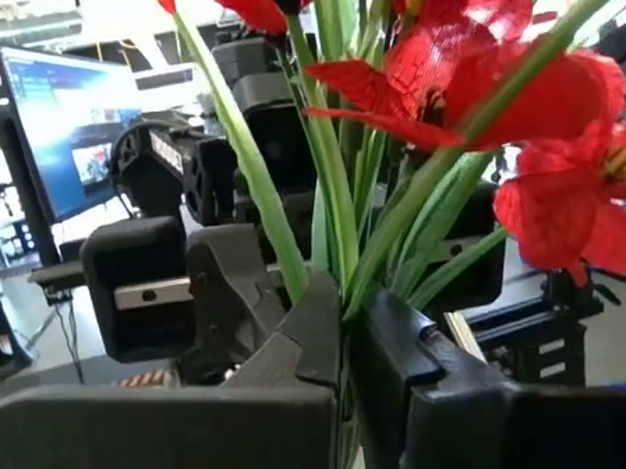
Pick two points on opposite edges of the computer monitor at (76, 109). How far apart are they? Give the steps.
Actual size ≈ 39.8 cm
Edge pixels: (60, 56), (105, 201)
Apparent size = √((105 - 60)² + (201 - 56)²) = 152 px
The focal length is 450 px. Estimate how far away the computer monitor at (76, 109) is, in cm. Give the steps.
Depth = focal length · actual size / apparent size = 450 · 39.8 / 152 = 117.8 cm
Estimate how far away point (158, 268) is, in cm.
20.3
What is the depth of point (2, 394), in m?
2.547
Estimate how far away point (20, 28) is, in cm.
440.0
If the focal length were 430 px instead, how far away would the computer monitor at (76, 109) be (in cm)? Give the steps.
Depth = focal length · actual size / apparent size = 430 · 39.8 / 152 = 112.6 cm
